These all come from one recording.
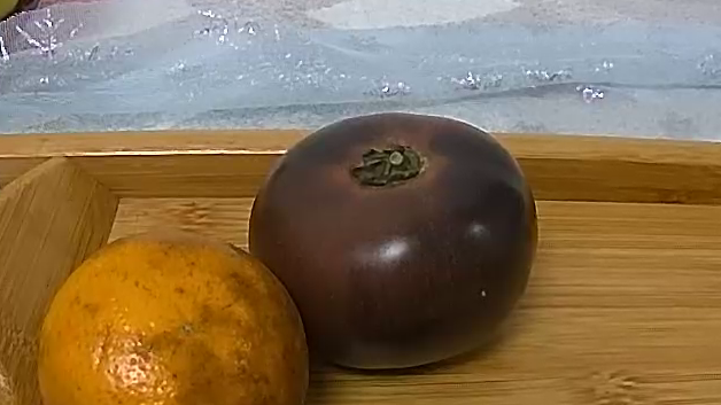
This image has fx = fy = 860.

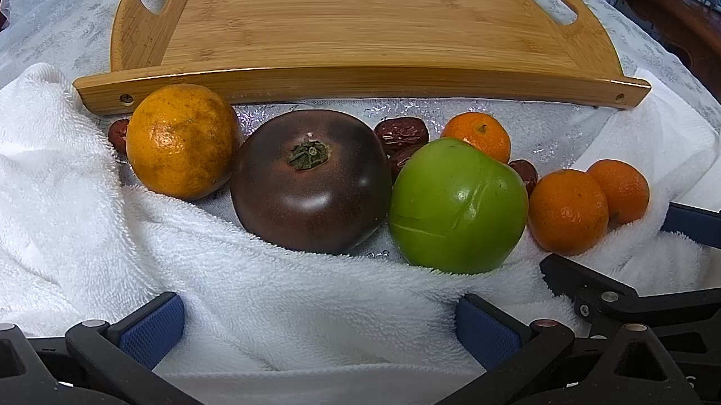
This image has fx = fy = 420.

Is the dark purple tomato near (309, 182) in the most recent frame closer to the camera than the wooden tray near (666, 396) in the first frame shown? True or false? True.
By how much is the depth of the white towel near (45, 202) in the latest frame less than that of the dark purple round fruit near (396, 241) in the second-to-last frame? 0.040 meters.
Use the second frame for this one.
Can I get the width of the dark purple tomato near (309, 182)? Approximately 0.063 meters.
